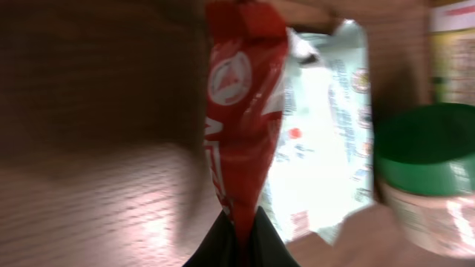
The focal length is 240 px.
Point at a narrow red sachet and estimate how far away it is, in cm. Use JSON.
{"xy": [246, 25], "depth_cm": 8.5}
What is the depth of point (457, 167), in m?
0.124
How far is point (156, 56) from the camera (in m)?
0.110
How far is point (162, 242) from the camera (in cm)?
13.1
